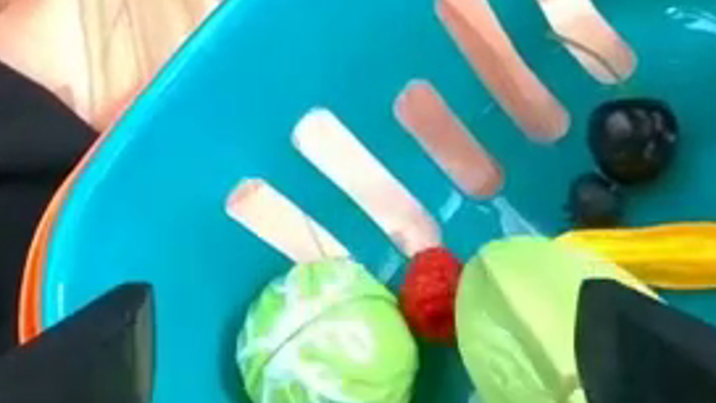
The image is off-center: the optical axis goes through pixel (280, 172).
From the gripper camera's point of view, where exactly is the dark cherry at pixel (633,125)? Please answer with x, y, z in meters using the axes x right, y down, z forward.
[0.091, -0.012, 0.232]
